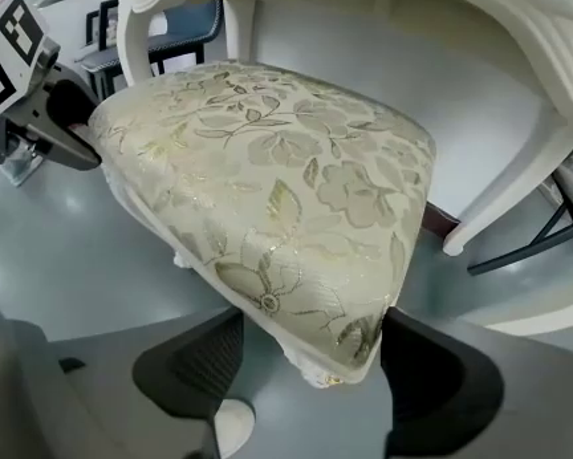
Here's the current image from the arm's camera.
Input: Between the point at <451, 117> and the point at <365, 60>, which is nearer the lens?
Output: point at <451, 117>
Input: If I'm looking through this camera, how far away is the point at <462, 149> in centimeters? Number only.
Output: 35.4
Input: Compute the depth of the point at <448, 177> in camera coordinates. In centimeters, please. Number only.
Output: 41.8
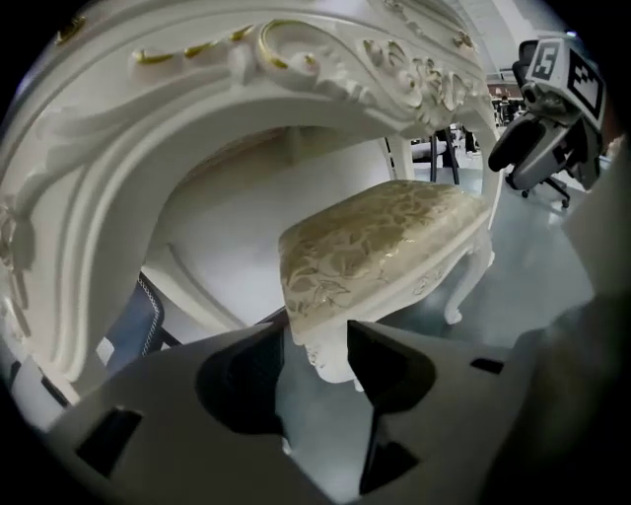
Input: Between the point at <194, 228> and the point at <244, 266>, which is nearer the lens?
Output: point at <194, 228>
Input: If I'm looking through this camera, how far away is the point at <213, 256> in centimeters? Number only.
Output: 42.1
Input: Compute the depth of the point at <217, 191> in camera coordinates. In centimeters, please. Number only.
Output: 36.5
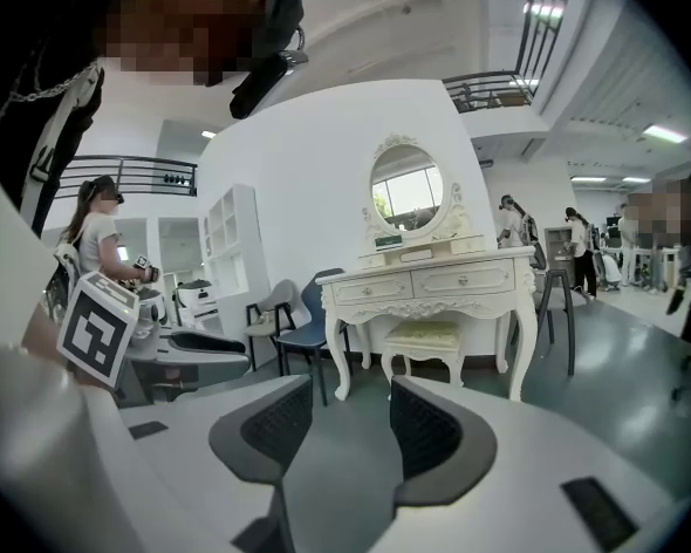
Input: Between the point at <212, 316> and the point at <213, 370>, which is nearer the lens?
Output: point at <213, 370>
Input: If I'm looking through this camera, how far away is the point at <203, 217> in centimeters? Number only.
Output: 226.2
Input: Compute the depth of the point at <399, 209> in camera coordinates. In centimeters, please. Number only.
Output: 98.4
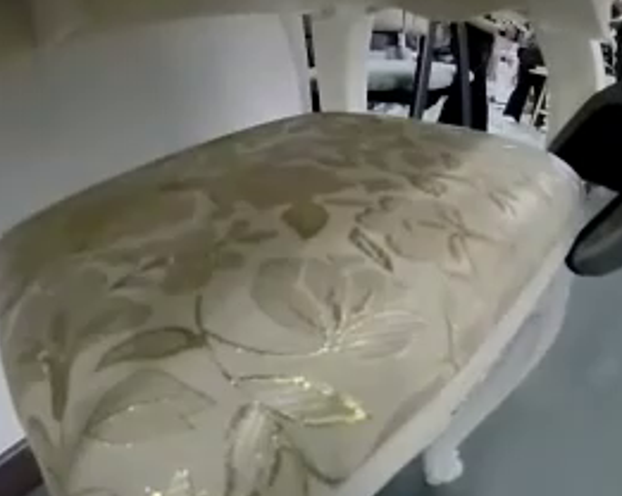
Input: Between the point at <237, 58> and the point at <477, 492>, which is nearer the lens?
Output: point at <477, 492>
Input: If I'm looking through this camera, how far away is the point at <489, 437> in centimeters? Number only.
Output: 44.3
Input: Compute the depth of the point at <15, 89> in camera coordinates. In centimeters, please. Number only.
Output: 31.9
